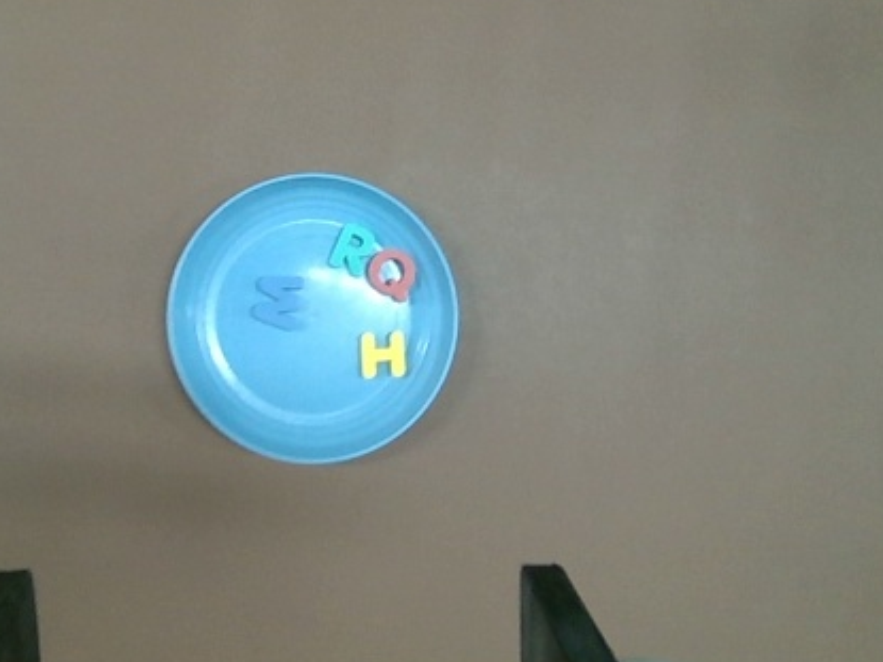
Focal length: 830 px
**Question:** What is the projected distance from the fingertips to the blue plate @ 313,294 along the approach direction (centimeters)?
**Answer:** 41.7

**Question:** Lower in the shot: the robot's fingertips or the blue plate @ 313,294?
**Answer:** the robot's fingertips

